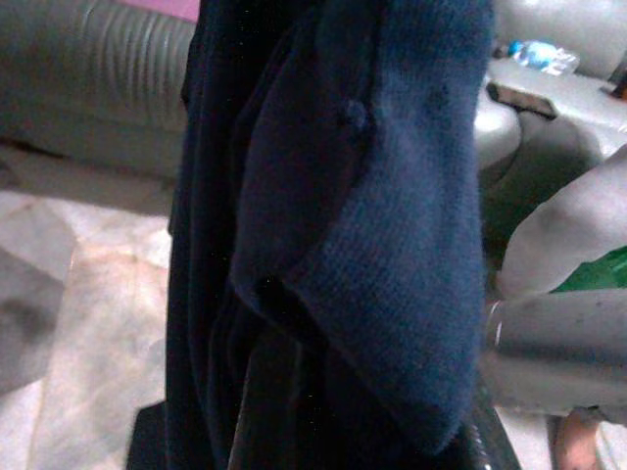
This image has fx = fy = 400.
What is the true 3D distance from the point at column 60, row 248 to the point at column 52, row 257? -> Around 0.9 in.
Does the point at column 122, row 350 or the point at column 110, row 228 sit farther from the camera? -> The point at column 110, row 228.
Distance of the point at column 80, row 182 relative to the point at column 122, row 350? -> Around 16.2 in.
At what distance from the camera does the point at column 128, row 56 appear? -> Around 27.2 in.
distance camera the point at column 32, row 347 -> Around 27.9 in.
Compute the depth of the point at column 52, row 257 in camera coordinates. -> Around 31.8 in.
